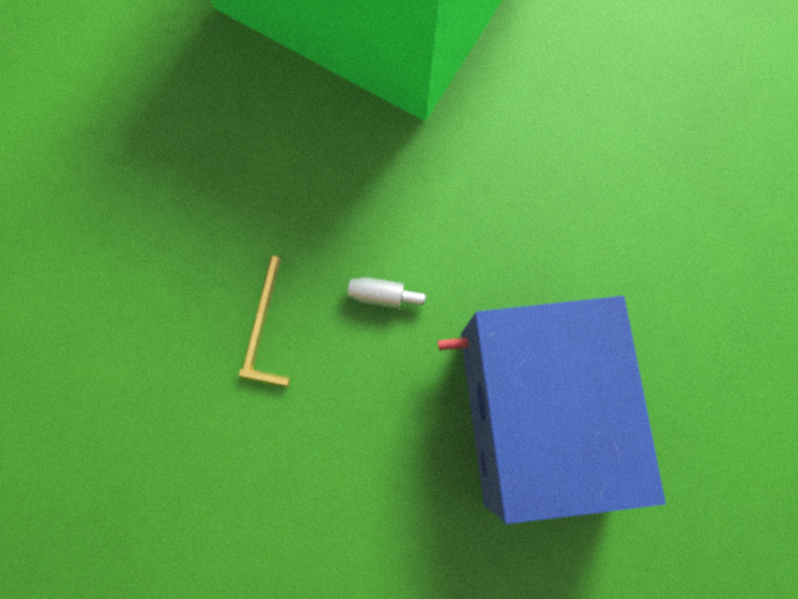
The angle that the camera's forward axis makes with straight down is 13°.
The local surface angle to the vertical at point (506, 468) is 90°.
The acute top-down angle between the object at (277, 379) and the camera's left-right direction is 79°.
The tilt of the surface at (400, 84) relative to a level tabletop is 90°.
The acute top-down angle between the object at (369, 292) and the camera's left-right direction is 9°.
